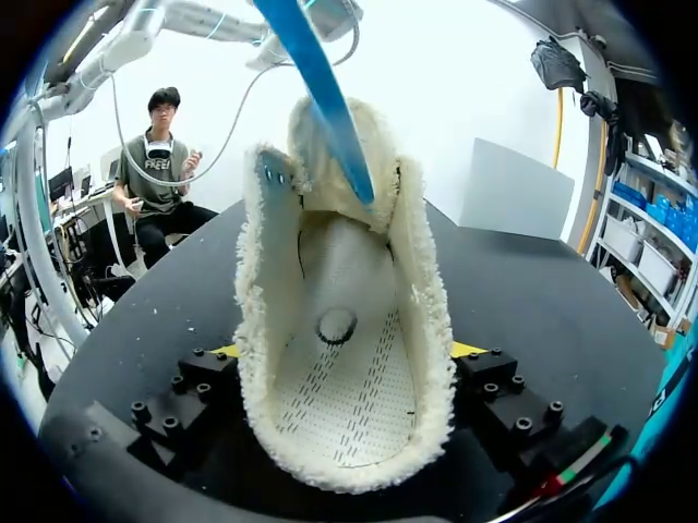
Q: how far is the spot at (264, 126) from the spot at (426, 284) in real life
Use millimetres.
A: 1643 mm.
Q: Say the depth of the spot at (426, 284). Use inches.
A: 3.1 in.
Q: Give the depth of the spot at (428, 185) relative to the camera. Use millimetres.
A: 438 mm.
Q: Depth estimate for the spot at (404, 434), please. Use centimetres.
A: 6.8 cm.
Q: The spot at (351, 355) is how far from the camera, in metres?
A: 0.106 m.
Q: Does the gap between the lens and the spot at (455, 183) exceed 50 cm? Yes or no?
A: No.
